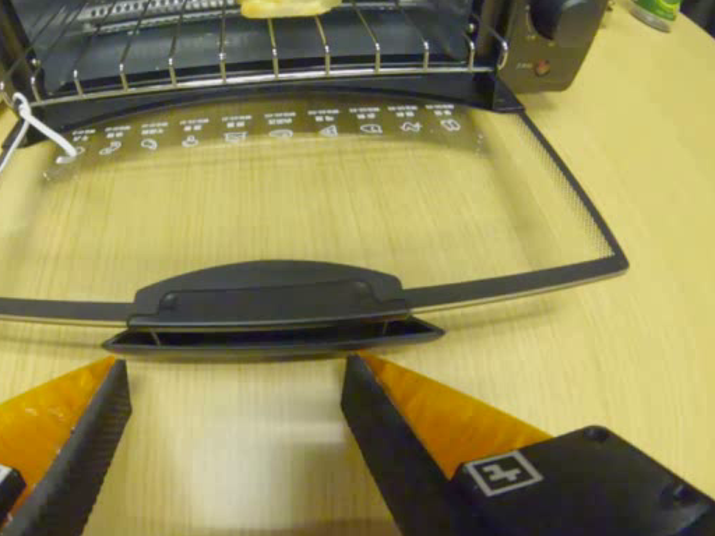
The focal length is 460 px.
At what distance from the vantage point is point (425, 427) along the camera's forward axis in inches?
4.31

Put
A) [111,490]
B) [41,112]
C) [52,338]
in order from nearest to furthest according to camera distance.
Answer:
[111,490], [52,338], [41,112]

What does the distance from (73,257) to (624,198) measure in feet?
0.867

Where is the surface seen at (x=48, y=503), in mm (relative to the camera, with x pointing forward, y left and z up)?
(66, 56, -59)

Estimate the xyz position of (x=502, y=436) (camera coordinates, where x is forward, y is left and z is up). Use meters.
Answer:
(0.104, -0.038, -0.049)

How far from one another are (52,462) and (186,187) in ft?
0.487

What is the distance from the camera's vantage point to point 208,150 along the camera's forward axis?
20.3cm

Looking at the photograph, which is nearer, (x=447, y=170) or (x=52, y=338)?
(x=52, y=338)

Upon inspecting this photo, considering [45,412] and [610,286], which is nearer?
[45,412]

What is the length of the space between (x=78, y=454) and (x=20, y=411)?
2.5 cm

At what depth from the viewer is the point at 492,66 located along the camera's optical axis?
0.641ft

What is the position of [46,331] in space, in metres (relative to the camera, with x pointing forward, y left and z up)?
(0.149, 0.119, -0.034)

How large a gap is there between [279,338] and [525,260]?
0.362 ft

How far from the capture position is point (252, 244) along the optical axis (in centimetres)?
17.8

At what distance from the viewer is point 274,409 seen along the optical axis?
145 millimetres

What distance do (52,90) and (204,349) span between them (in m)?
0.167

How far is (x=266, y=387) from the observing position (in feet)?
0.491

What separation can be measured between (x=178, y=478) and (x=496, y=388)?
0.112 m

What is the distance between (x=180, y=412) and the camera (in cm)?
14.1

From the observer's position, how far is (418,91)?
8.02 inches

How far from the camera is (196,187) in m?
0.191

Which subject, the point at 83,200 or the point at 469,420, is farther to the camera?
the point at 83,200

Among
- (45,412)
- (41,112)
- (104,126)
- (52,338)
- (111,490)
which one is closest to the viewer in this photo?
(45,412)
